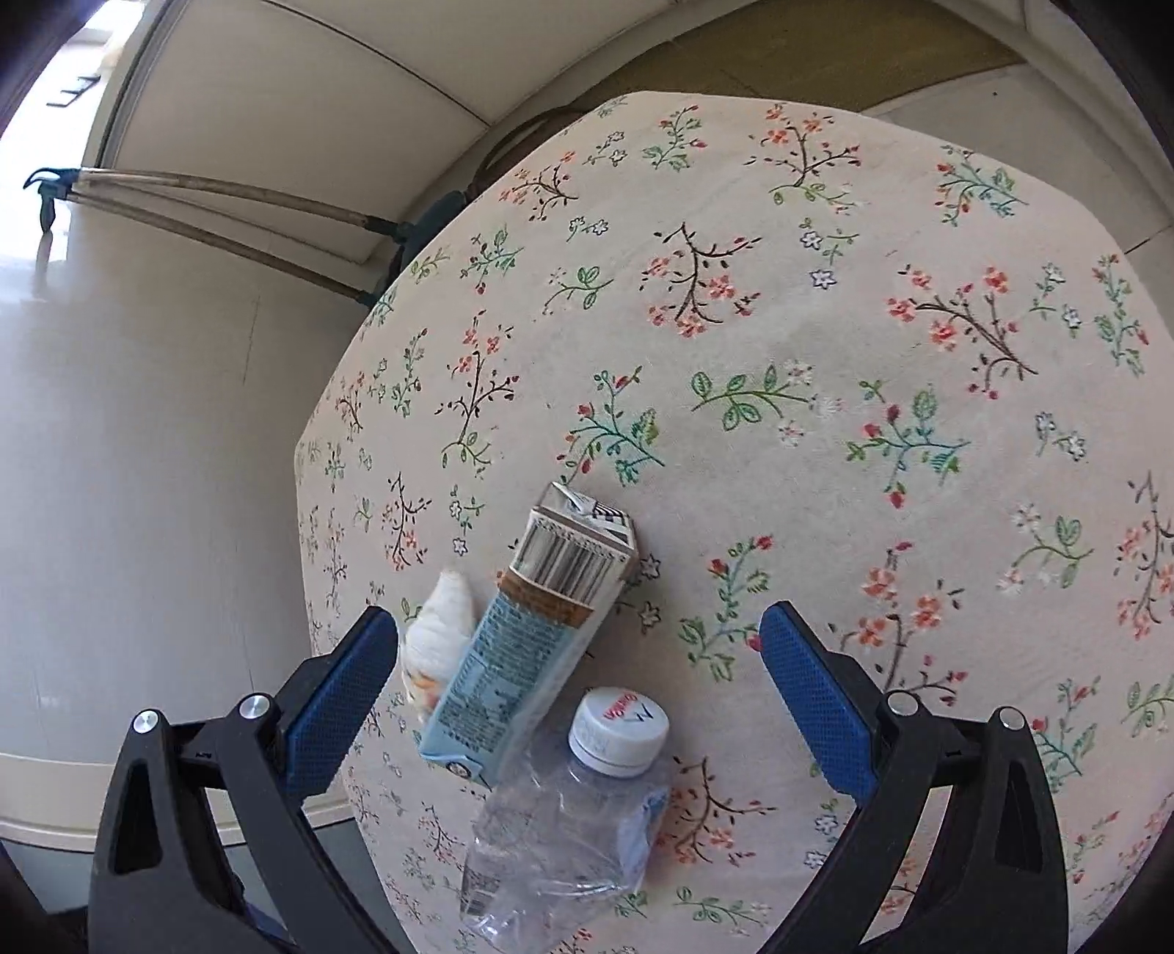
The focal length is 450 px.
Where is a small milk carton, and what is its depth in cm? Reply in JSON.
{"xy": [577, 555], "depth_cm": 13.0}
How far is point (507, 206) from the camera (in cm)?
22.4
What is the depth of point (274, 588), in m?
0.471
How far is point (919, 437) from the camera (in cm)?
11.6
